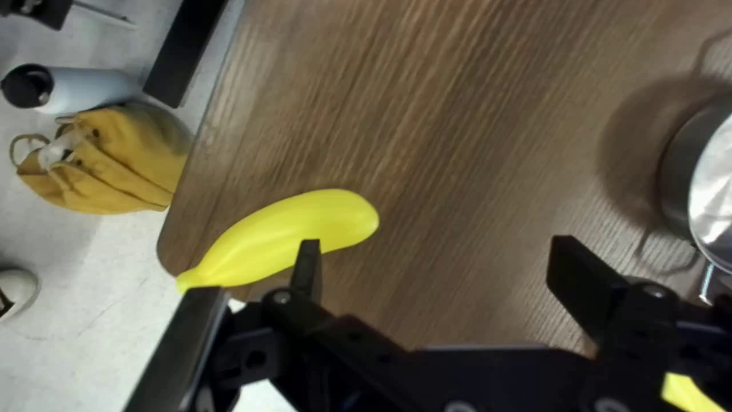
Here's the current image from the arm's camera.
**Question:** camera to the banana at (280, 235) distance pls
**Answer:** 19.3cm

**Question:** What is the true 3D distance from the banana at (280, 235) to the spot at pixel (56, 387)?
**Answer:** 128.2cm

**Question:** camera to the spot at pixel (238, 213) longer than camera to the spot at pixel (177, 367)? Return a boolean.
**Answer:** True

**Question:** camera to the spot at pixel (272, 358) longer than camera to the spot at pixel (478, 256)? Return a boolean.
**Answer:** False

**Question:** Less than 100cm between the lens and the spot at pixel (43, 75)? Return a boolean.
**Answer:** True

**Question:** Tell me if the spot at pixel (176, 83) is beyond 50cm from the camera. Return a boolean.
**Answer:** True

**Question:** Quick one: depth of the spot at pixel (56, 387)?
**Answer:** 110.4cm

